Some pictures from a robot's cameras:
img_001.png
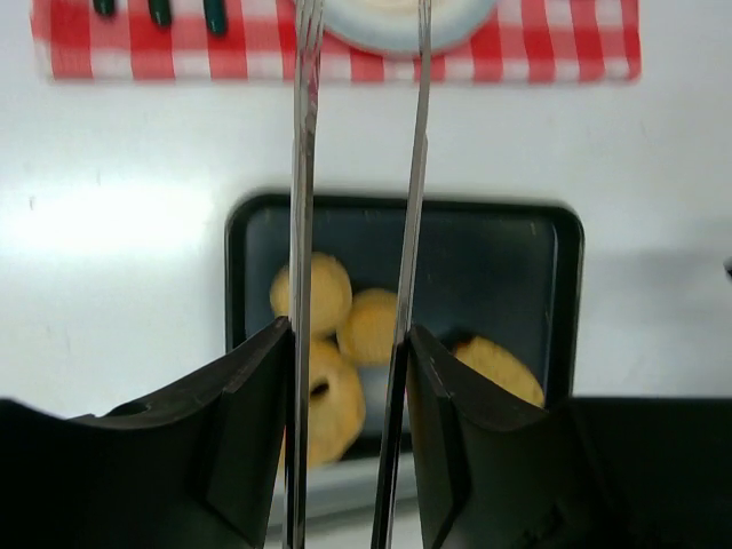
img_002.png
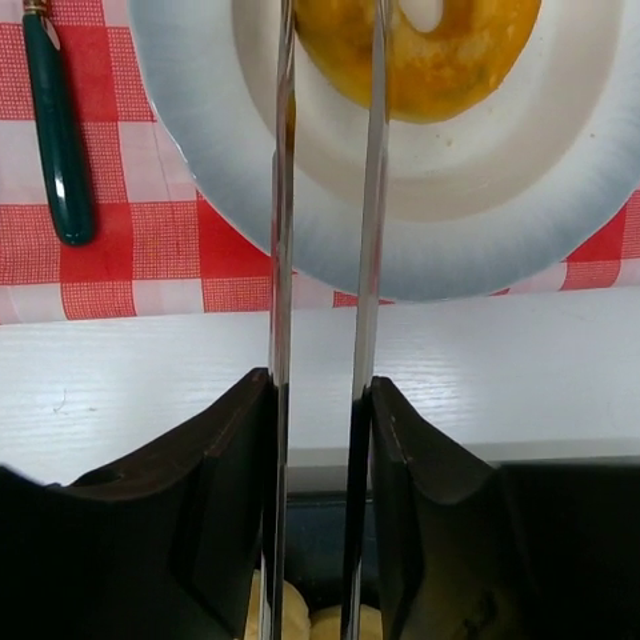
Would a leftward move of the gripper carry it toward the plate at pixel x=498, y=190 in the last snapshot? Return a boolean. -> False
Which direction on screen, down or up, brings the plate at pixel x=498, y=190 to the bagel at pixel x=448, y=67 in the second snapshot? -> Up.
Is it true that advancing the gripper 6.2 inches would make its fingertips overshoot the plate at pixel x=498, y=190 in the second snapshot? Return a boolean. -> True
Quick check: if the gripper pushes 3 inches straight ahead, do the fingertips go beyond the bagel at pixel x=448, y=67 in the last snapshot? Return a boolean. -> False
